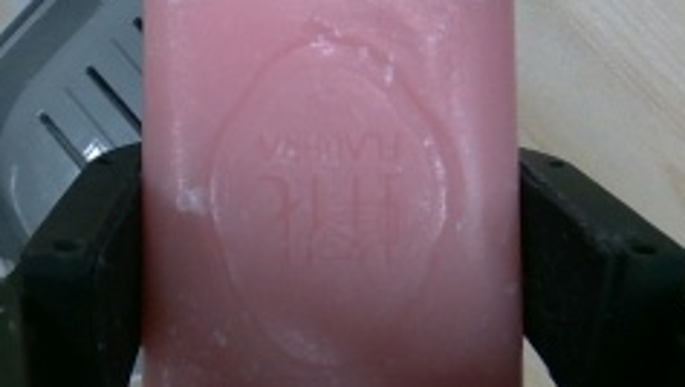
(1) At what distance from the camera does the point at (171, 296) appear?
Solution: The depth is 8.3 cm.
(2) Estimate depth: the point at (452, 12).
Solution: Around 8.0 cm.
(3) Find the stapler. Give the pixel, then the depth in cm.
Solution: I can't spot any stapler.
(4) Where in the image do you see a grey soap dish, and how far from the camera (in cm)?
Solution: (4, 111), 14.3 cm
